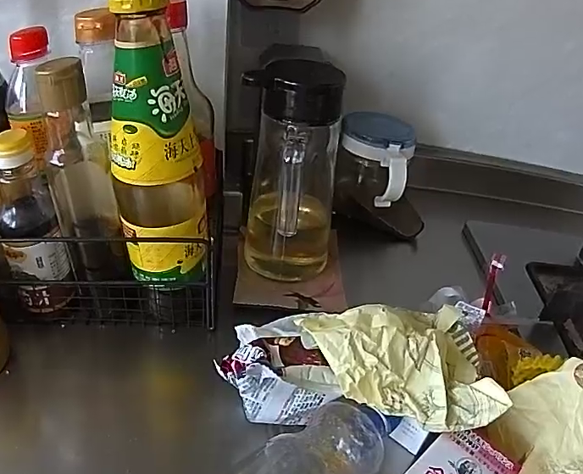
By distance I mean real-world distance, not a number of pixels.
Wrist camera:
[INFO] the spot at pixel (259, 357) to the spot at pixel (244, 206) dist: 22.0 centimeters
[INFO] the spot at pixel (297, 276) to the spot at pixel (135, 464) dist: 22.9 centimeters
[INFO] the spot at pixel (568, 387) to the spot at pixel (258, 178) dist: 29.3 centimeters
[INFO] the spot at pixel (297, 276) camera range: 48.3 centimeters
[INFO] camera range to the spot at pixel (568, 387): 30.3 centimeters
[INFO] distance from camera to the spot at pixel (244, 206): 53.0 centimeters
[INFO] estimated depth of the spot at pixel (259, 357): 34.3 centimeters
